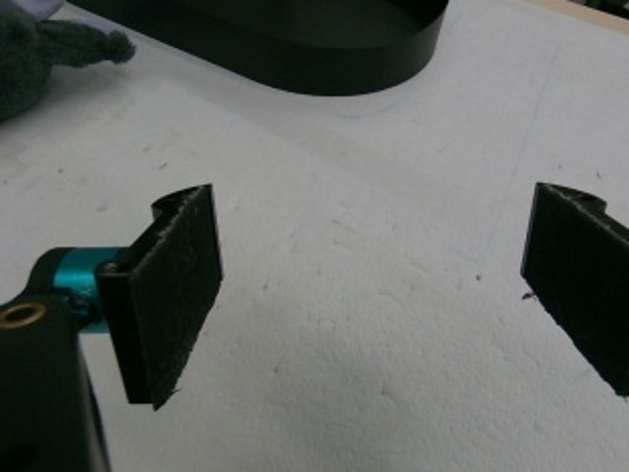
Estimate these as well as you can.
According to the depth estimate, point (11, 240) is 179 millimetres from the camera.
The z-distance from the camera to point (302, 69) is 231 millimetres.
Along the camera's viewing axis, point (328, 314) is 165 millimetres out.
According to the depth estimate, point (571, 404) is 148 millimetres from the camera.
